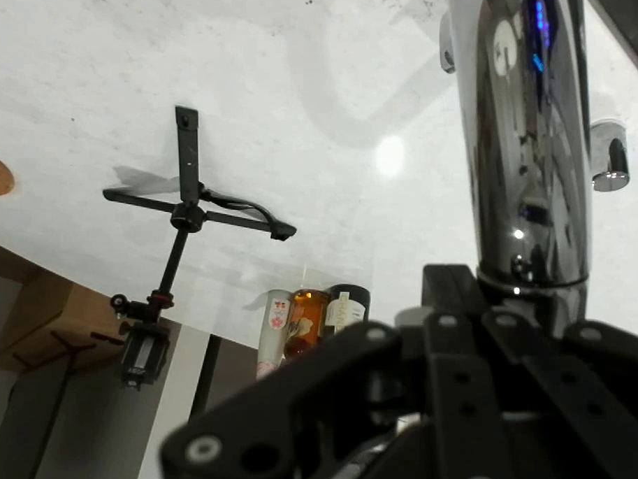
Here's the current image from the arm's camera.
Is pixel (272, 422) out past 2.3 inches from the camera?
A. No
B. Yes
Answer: B
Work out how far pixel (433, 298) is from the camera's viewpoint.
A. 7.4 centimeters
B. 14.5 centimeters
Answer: B
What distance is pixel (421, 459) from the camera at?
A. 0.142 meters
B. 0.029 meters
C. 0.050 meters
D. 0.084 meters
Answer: D
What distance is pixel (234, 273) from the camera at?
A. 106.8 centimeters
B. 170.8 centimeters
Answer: A
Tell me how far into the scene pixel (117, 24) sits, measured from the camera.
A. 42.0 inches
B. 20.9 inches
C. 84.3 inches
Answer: B
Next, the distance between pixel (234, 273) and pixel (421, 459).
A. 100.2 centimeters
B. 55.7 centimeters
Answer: A
